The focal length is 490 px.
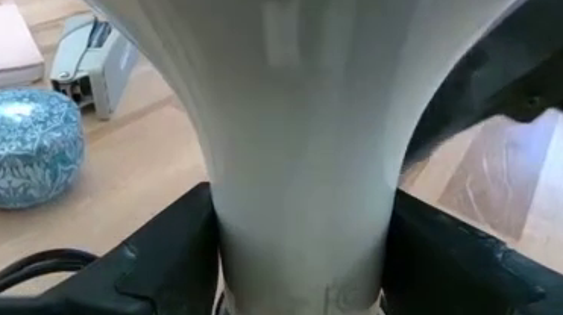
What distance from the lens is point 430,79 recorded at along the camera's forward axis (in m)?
0.064

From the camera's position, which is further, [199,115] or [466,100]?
[466,100]

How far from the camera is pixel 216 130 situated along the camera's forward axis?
0.068 metres

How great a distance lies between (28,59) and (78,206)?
0.462ft

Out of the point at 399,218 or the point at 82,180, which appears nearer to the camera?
the point at 399,218

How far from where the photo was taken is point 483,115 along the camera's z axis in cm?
14.2

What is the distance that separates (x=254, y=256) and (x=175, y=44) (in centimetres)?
4.0

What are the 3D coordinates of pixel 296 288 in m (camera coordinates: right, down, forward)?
(0.002, 0.022, 0.083)

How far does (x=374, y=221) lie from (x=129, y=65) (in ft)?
0.975

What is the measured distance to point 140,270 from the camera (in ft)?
0.218

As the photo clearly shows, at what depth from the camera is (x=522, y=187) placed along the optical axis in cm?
30.9

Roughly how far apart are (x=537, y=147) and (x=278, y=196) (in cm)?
32.8

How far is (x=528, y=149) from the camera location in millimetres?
347

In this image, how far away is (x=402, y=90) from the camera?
6.2cm

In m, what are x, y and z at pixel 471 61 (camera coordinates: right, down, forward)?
(0.053, -0.027, 0.141)

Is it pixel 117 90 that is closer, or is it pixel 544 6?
pixel 544 6

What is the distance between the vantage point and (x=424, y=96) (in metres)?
0.067

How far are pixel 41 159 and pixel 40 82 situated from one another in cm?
13.5

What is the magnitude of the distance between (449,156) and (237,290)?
258 mm

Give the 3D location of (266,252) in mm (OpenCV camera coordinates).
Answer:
(-3, 15, 80)

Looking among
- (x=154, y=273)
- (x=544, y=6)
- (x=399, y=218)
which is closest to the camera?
(x=154, y=273)

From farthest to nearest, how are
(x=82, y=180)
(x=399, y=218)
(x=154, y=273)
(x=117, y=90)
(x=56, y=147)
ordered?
(x=117, y=90)
(x=82, y=180)
(x=56, y=147)
(x=399, y=218)
(x=154, y=273)

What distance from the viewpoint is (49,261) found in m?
0.201
